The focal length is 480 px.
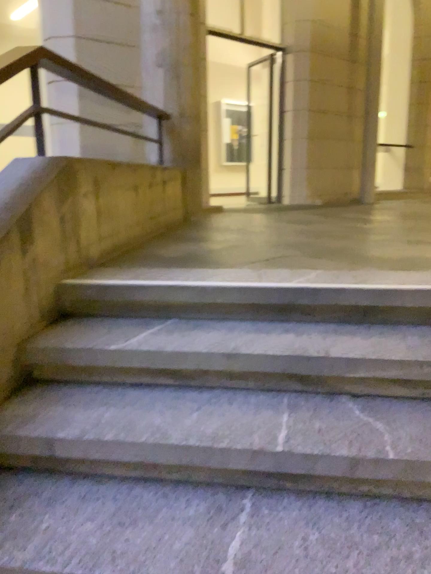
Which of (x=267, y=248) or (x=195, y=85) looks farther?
(x=195, y=85)

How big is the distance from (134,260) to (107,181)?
0.47 metres

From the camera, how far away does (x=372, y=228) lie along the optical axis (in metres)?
3.58

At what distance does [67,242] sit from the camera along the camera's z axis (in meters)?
2.11

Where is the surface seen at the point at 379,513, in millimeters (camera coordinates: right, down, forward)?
(435, 615, 1271)

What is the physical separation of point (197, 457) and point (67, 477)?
1.35 ft

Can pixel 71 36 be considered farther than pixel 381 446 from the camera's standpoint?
Yes

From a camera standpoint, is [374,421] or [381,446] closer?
[381,446]

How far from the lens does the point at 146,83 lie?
14.0 ft

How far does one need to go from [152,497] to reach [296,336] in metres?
0.74

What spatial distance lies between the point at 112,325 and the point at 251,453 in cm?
82

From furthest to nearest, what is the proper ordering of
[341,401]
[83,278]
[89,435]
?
1. [83,278]
2. [341,401]
3. [89,435]

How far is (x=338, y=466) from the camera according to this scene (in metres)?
1.31

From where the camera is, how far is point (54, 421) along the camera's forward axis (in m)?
1.48

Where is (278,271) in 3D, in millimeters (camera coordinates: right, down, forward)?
(277, -41, 2088)

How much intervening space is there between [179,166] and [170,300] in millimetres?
2699

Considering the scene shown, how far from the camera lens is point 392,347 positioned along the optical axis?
1649mm

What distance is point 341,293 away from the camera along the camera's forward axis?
186 cm

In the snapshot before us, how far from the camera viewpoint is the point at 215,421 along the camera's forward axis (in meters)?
1.46

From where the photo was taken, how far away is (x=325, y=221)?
407cm

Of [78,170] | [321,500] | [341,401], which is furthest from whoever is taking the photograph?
[78,170]

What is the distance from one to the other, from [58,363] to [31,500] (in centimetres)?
51

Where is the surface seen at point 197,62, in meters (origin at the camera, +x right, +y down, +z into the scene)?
(-0.16, -1.99, 4.39)
